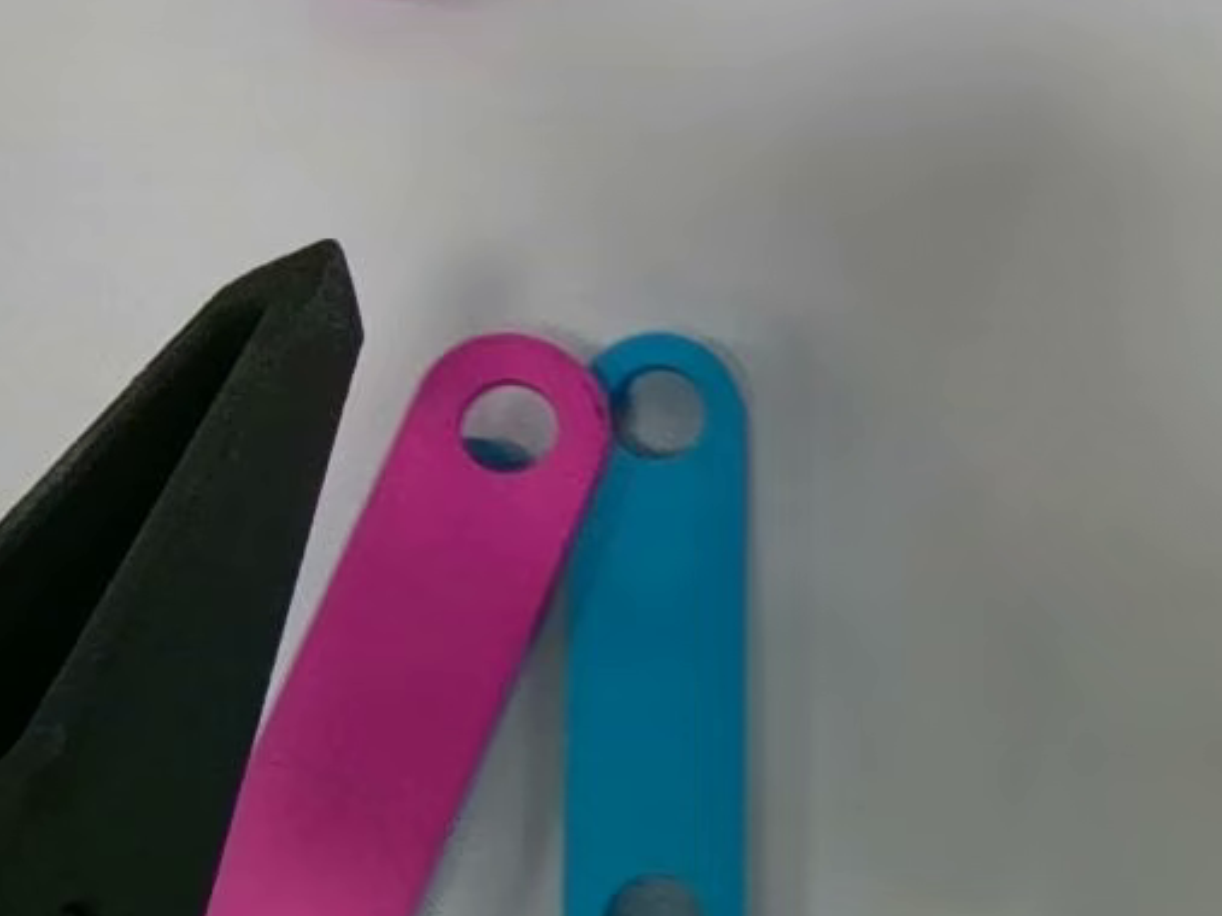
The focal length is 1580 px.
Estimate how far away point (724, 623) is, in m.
0.16
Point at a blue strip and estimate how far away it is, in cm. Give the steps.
Position in the image: (664, 572)
Opposite edges: (567, 759), (748, 759)
Span in pixels = 748 - 567 = 181 px
Actual span ~ 1.8 cm
Depth = focal length * actual span / span in pixels = 1580 * 1.8 / 181 = 15.7 cm
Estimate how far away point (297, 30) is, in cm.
17.7
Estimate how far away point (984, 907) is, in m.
0.16
